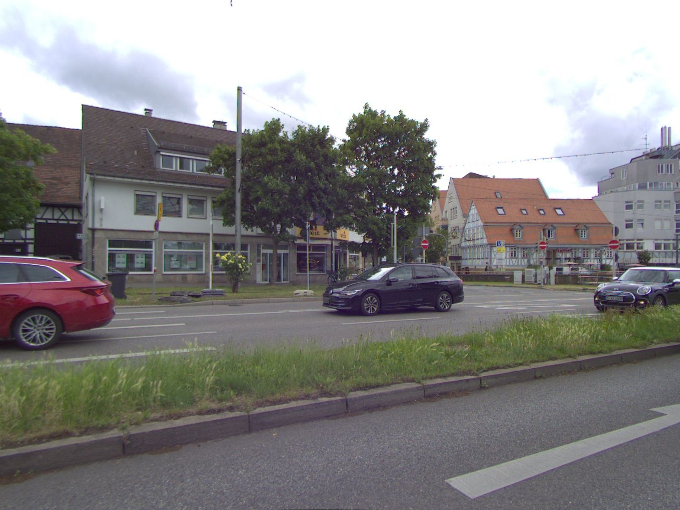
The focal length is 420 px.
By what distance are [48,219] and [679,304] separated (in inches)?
1701

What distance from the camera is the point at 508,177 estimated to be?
77796mm

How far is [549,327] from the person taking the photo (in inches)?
265

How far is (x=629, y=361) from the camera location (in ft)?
21.1

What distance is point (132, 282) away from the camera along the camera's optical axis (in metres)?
7.25

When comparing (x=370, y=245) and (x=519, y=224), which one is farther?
(x=519, y=224)

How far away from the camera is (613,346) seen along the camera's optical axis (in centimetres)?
681

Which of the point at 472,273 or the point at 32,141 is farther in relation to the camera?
the point at 472,273

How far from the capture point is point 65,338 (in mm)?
7403

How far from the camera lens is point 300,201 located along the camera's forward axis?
79.7 feet

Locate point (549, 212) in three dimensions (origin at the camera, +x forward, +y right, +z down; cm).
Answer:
(6155, 3025, -590)

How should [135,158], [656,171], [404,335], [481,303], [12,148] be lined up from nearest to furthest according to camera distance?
[404,335]
[481,303]
[12,148]
[135,158]
[656,171]

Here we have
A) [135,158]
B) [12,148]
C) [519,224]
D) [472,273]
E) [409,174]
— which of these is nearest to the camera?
[12,148]

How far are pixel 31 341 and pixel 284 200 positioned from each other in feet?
58.0

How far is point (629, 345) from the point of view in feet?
22.8

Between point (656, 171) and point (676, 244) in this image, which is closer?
point (676, 244)

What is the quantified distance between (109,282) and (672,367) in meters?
8.87

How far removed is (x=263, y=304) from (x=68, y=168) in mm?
34786

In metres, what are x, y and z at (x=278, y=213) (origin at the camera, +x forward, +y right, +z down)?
(25.61, -3.78, -2.41)

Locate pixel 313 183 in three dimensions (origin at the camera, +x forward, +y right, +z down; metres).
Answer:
(24.16, -1.53, -3.94)

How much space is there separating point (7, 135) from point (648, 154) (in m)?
82.6

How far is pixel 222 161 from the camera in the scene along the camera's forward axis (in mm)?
24202

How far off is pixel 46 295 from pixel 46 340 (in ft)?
4.27
